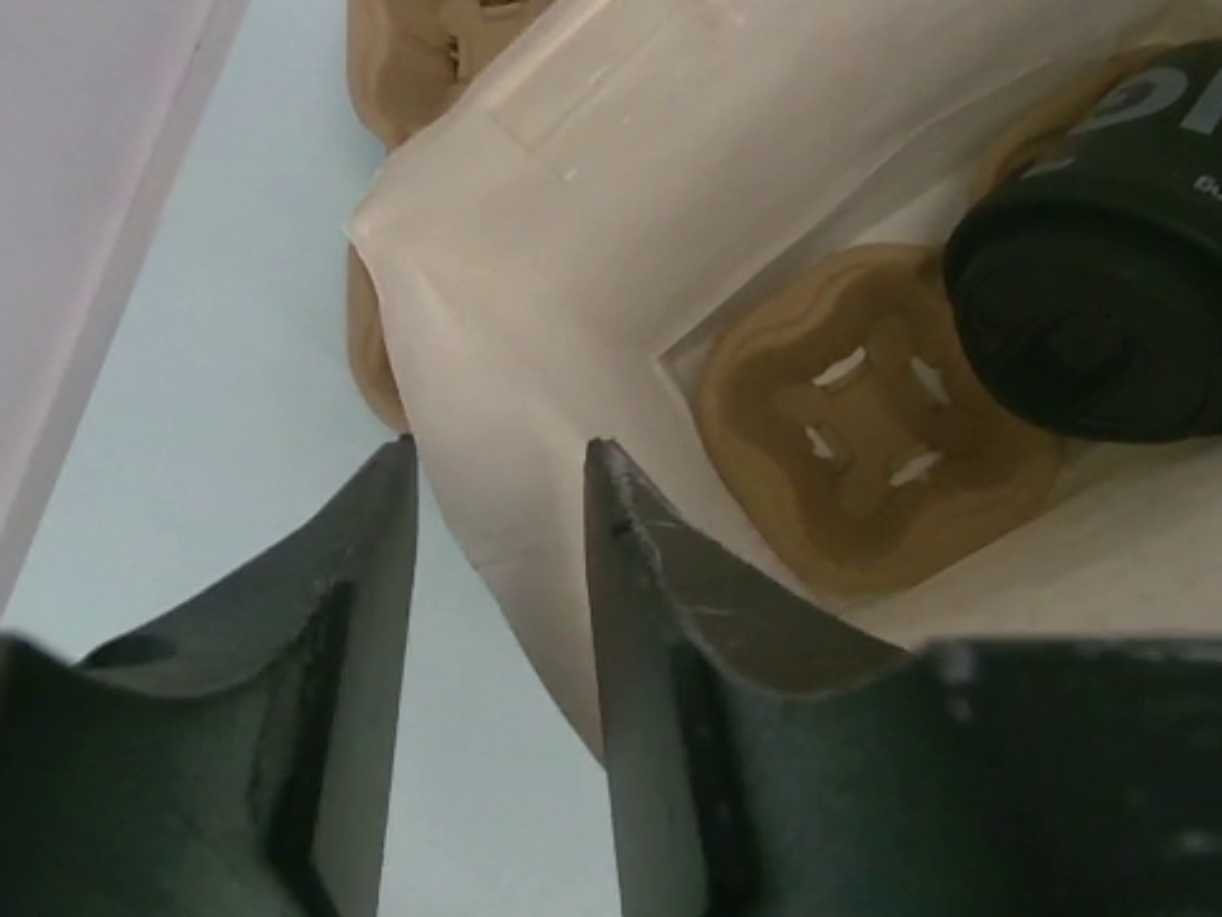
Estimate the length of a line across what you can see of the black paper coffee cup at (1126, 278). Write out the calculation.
Physical size ~ 10.3 cm
Edges: (1126, 79), (1126, 440)
Size in pixels = 440 - 79 = 361 px
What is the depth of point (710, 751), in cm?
6.6
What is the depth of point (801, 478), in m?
0.355
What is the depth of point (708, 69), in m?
0.187
